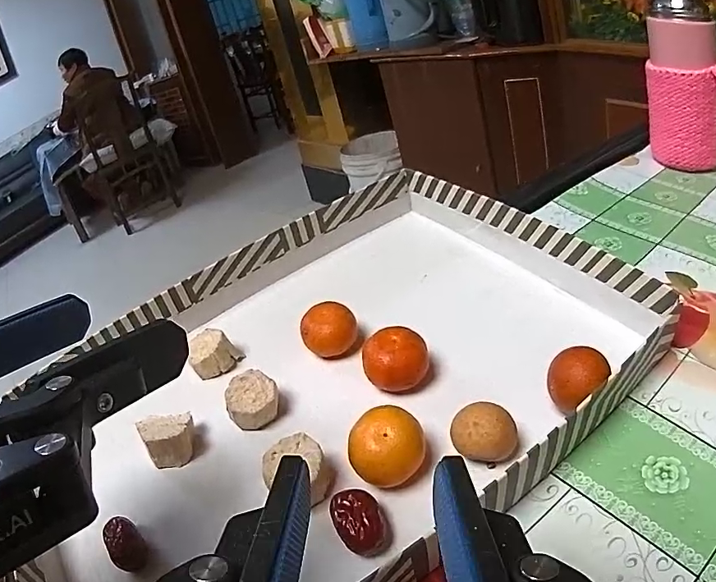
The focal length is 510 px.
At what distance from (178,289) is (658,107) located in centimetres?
43.9

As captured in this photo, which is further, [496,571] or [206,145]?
[206,145]

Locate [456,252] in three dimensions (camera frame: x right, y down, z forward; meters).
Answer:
(0.067, -0.027, 0.338)

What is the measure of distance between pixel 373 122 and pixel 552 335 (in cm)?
202.2

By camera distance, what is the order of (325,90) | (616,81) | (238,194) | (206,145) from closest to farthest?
1. (616,81)
2. (325,90)
3. (238,194)
4. (206,145)

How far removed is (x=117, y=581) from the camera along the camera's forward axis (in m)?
0.19

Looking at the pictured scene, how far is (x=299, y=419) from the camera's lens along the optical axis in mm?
249

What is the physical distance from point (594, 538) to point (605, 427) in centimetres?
6.0

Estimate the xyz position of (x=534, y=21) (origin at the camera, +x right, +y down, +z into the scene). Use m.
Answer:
(0.497, -0.785, 1.244)

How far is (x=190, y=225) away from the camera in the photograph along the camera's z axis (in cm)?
284.4

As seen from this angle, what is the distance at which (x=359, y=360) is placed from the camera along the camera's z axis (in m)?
0.28

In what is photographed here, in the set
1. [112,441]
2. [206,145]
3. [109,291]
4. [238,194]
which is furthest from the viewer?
[206,145]

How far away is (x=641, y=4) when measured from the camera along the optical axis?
1.03m

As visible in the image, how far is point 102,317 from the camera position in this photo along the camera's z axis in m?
2.18

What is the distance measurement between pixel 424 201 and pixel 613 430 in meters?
0.22

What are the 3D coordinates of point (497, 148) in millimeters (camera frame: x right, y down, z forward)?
(424, -446, 1479)

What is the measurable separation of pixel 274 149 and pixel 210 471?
373.0 centimetres

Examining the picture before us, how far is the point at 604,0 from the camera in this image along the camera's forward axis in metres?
1.13

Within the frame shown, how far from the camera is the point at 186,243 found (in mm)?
2601

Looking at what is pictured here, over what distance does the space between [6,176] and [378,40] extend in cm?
391.4

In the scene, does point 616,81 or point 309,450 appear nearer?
point 309,450

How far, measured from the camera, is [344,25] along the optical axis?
1712mm

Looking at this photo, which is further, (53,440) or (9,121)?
(9,121)
